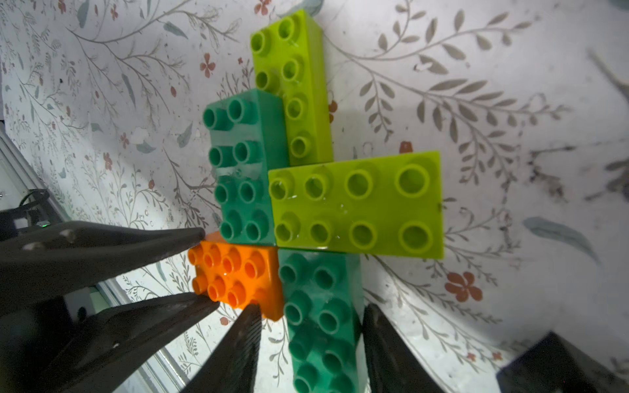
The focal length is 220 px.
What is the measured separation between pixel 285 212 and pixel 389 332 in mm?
54

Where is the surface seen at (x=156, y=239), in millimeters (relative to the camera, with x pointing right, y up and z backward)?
(-81, -23, -115)

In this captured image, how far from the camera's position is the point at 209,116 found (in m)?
0.100

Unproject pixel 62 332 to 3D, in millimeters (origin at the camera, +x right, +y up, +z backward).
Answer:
(-126, -66, -111)

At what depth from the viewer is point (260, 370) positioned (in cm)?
17.3

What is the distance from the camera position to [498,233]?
0.092m

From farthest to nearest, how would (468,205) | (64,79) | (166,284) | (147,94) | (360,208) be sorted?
(64,79), (166,284), (147,94), (468,205), (360,208)

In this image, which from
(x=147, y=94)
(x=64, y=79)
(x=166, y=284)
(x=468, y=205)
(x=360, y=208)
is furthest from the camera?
(x=64, y=79)

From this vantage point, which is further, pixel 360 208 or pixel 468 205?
pixel 468 205

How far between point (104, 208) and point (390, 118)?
324 mm

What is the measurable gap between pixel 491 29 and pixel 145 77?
9.32 inches

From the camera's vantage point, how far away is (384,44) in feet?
0.331

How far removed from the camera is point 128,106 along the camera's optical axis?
0.672ft

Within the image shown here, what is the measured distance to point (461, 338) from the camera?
104 millimetres

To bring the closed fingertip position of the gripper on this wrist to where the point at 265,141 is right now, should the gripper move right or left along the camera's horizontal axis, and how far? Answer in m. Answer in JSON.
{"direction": "left", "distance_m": 0.020}

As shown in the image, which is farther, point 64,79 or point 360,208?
point 64,79

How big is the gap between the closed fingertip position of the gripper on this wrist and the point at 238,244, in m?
0.046

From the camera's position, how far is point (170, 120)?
7.07 inches

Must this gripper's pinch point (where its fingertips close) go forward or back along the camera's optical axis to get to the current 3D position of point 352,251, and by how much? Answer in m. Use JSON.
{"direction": "back", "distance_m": 0.017}

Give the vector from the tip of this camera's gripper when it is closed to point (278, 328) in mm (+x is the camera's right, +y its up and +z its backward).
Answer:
(-25, -41, -62)

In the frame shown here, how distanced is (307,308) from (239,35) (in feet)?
0.490

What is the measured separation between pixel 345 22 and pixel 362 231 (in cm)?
9.5

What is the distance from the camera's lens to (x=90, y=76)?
0.752ft

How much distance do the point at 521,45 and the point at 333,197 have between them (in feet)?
0.285

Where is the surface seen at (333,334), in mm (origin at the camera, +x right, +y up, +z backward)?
(8, -53, -88)

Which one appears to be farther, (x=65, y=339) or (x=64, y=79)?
(x=64, y=79)

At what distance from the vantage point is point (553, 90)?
0.258ft
